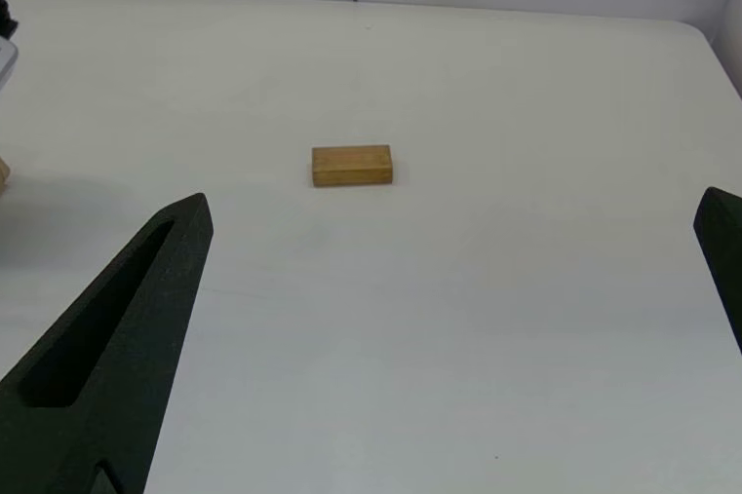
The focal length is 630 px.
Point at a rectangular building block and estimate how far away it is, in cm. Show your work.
Location: (352, 166)
Edge pixels: (311, 168), (392, 164)
Apparent size = √((392 − 311)² + (168 − 164)²) = 81 px
Actual size ≈ 5.8 cm
Distance = focal length × actual size / apparent size = 630 × 5.8 / 81 = 45.1 cm
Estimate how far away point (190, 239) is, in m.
0.111
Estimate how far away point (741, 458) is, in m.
0.308
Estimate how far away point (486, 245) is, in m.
0.413
